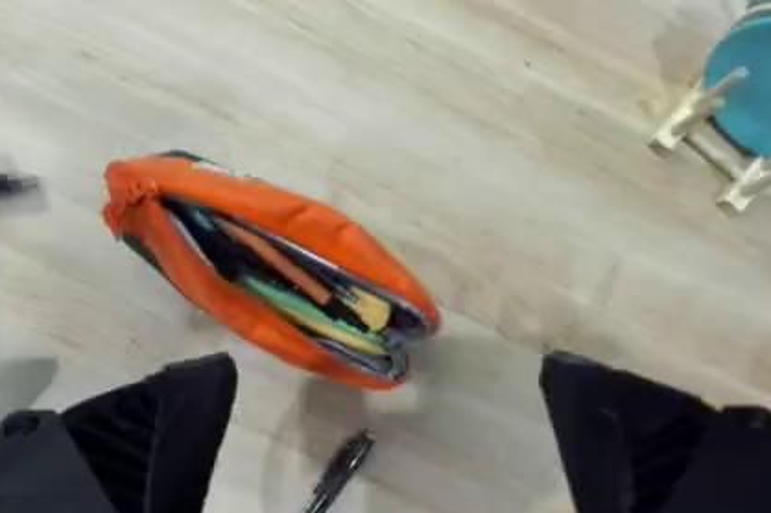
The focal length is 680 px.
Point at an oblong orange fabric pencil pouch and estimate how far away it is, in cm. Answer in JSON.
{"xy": [262, 255], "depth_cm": 42.2}
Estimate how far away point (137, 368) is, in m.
0.474
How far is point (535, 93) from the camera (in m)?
0.501
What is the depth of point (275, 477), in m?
0.474
